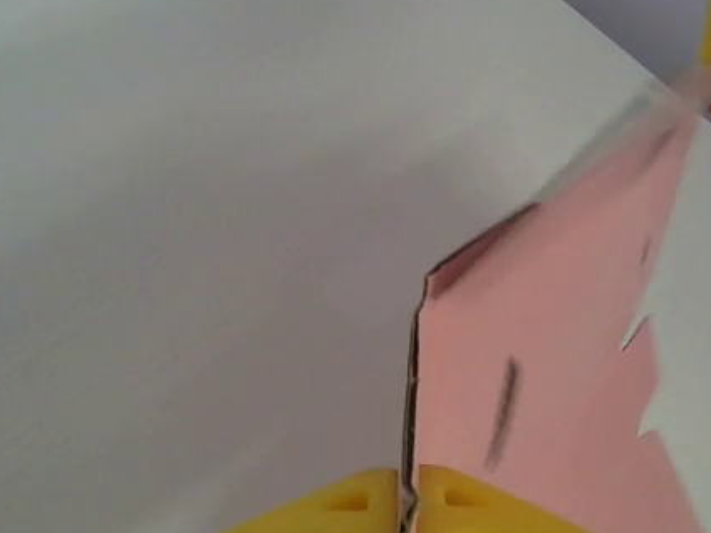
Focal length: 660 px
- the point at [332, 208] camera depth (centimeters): 37.5
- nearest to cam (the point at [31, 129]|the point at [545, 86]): point at [31, 129]
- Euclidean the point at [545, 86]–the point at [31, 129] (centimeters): 40.2
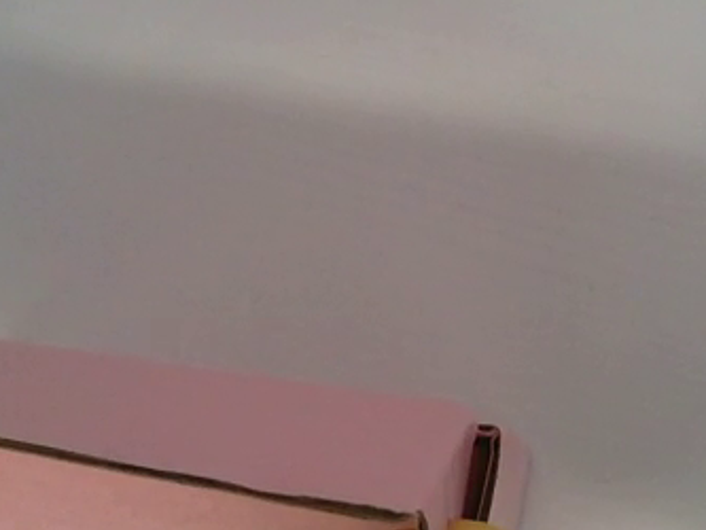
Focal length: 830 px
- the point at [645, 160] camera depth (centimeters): 20.3
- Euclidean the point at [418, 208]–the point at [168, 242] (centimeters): 7.1
